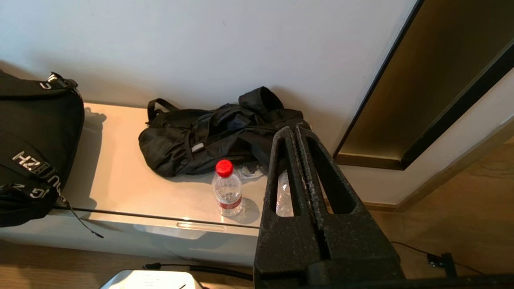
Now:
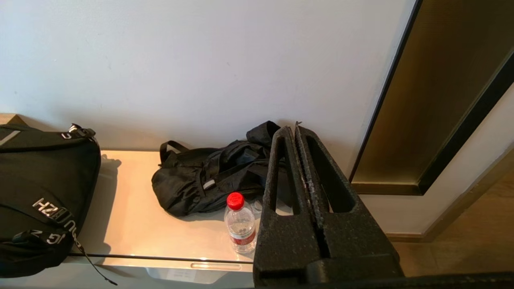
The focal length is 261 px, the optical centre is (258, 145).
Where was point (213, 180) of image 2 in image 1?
[202, 144]
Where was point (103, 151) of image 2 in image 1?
[86, 104]
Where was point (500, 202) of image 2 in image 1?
[471, 179]
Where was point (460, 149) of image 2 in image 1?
[447, 130]
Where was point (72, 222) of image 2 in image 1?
[56, 177]
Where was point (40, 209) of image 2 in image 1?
[21, 163]
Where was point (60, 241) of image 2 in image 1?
[44, 195]
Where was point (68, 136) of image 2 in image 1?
[47, 86]
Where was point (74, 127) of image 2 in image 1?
[54, 77]
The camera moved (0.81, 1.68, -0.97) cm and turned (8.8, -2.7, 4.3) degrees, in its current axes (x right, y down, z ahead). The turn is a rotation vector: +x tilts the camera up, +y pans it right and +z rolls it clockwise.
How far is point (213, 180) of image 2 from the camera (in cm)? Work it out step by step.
In image 1: (202, 144)
Lens distortion: small
Without the rotation = (202, 144) rotated by (-8.8, 2.7, -4.3) degrees = (216, 188)
Shift in y = 188 − 180 = 8 px, too small to triangulate
Depth ≈ 66.5 cm
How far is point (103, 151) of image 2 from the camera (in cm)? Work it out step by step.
In image 1: (86, 104)
Lens distortion: small
Without the rotation = (86, 104) rotated by (-8.8, 2.7, -4.3) degrees = (103, 157)
Shift in y = 157 − 151 = 6 px, too small to triangulate
Depth ≈ 89.7 cm
